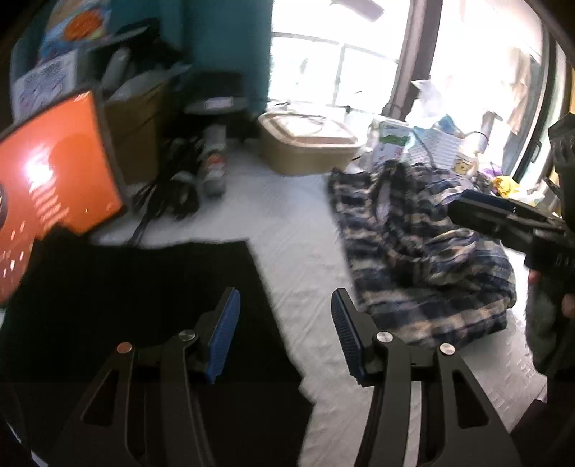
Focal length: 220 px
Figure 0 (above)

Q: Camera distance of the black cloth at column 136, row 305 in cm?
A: 15.5
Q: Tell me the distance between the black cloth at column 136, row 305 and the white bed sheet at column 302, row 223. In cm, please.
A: 19.7
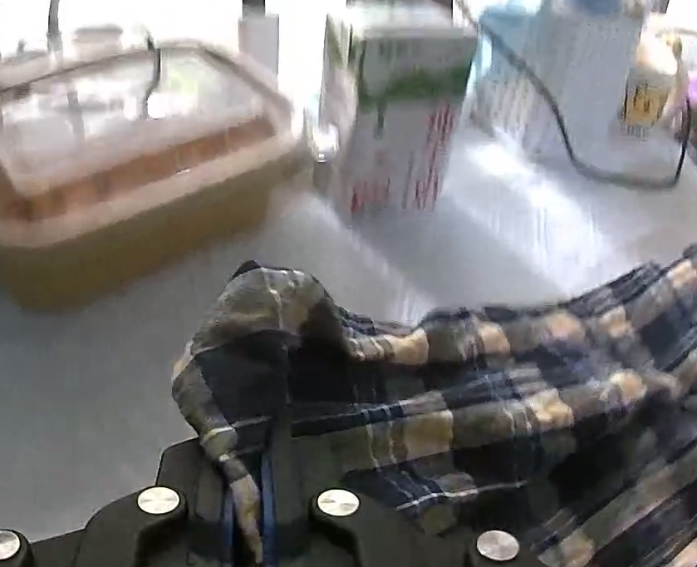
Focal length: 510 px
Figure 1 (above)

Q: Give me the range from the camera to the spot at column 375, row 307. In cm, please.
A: 23.9
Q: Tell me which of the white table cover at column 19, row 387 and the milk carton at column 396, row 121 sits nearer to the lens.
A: white table cover
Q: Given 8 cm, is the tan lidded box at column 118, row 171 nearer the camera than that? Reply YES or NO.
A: NO
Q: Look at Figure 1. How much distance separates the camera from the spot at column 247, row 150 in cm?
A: 21.3
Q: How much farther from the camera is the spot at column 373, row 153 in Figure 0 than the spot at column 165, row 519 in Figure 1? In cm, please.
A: 26.6
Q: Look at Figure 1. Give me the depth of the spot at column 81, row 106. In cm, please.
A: 20.1
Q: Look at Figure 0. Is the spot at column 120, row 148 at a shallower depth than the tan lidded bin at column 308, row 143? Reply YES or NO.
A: YES
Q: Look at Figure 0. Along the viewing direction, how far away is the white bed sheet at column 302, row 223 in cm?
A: 25.8
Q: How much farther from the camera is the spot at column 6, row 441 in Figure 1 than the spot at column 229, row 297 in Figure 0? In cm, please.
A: 5.0
